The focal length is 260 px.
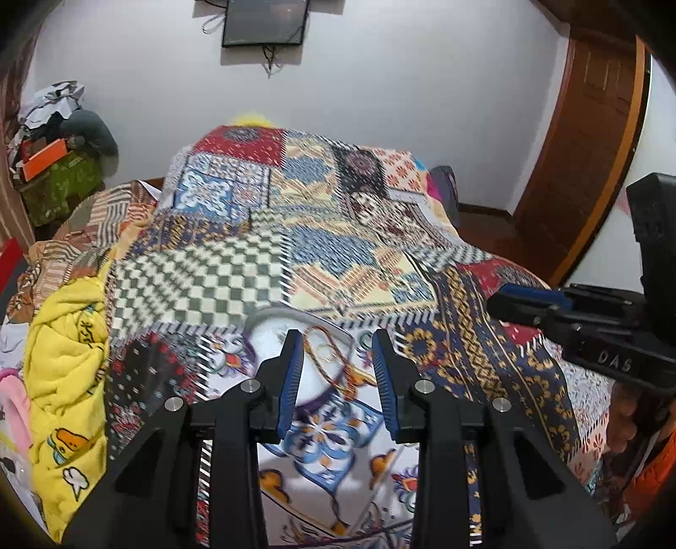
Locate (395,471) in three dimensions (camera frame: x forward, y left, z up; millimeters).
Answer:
(166, -47, -167)

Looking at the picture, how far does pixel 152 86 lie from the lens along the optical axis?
83.2 cm

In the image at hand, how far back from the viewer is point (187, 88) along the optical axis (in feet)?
3.035

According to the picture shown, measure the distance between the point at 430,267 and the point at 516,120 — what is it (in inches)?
75.06

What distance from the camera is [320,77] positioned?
1.073 metres

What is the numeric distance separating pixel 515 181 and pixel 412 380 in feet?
7.801

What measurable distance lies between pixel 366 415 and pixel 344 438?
0.098 ft

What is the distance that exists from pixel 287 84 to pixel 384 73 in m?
0.528

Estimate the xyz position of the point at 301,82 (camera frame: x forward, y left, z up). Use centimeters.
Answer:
(107.7, 19.2, 98.3)

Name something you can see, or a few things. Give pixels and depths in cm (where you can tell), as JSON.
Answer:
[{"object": "yellow blanket", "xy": [63, 359]}, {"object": "wooden door", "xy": [592, 168]}, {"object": "patchwork bedspread", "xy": [237, 278], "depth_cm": 27.2}, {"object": "dark screen", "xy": [264, 21]}, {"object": "heart-shaped tray", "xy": [270, 338], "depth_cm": 22.3}]

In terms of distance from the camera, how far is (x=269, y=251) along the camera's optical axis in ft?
0.981

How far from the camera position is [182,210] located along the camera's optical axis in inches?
16.62

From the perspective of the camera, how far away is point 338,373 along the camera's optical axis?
201 mm

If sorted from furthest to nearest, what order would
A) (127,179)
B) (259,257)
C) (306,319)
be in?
(127,179) → (259,257) → (306,319)

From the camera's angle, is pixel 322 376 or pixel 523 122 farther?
pixel 523 122

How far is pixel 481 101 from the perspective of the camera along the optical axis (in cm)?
124.3

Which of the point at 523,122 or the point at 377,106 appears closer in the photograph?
the point at 377,106

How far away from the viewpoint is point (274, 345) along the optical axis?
0.718 ft
